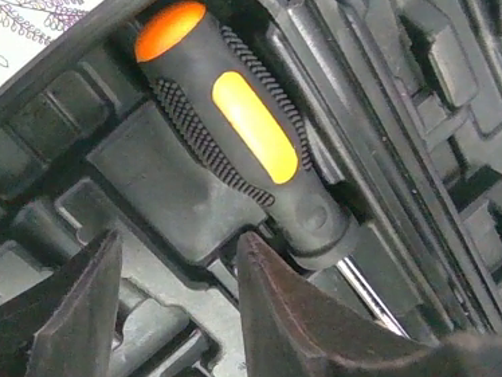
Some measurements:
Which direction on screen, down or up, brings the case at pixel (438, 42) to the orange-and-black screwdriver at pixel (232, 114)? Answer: down
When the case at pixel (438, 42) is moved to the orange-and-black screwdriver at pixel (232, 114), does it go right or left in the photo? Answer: left
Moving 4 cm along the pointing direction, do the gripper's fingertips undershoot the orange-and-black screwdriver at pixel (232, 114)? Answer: no
